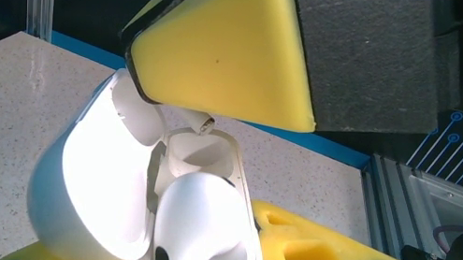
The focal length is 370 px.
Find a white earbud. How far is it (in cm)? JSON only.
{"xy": [202, 211], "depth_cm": 5.9}
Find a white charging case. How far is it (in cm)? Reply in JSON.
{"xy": [98, 183], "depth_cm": 5.6}
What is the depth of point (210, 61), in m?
0.072
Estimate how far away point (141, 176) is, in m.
0.071
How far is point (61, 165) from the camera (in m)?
0.051
